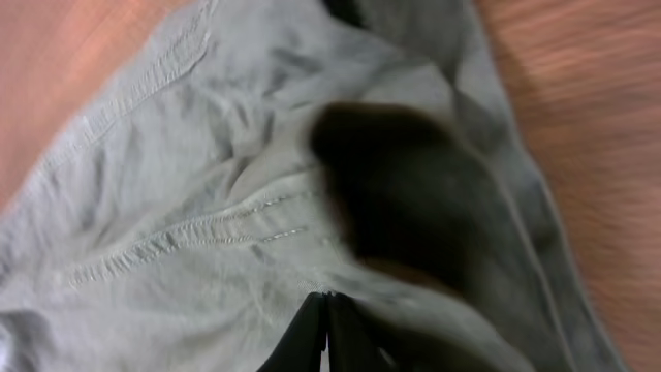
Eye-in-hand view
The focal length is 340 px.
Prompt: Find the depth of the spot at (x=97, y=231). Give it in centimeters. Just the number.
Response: 20.1

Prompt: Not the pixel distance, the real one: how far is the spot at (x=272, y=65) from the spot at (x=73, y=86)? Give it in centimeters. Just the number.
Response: 17.0

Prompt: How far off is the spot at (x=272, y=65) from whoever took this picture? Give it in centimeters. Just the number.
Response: 11.5

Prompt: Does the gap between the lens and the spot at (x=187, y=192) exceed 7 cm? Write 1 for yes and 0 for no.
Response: 1

